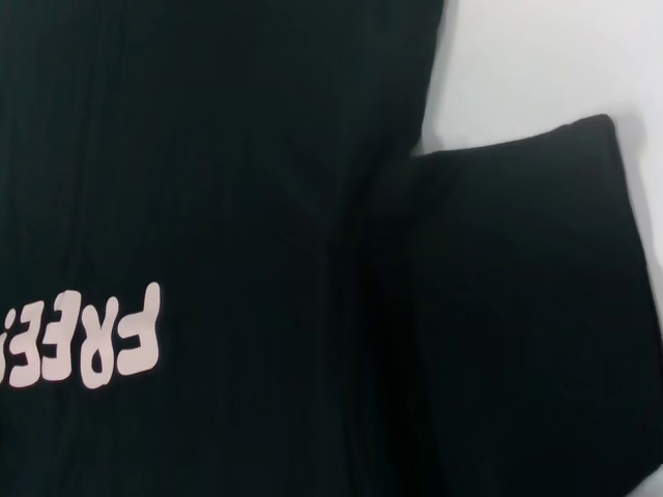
Measured from the camera, point [596, 120] is 8 inches away.
In this image, the depth of point [563, 89] is roughly 9 inches.
The range from the camera to point [347, 274] is 10 inches.
Comparing how far point [531, 319] and point [75, 224] are from the camera, the nearer is point [531, 319].
Measured in 3D, the distance from point [29, 228] to point [596, 120] is 15 inches.
The camera is separated from point [29, 228] by 18 inches.
